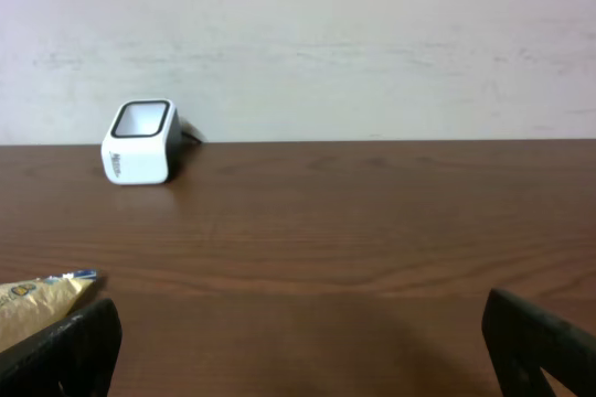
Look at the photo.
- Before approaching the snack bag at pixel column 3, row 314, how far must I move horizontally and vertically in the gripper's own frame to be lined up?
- 8.2 in to the left / 4.4 in down
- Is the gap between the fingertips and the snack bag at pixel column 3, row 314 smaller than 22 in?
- yes
